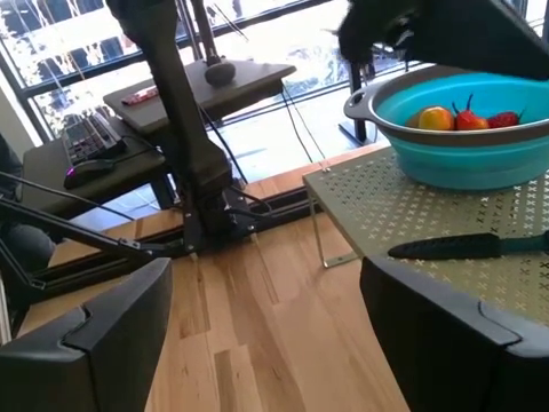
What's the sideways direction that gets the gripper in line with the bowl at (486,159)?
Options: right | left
right
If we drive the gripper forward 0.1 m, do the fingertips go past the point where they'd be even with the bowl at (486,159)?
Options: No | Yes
No
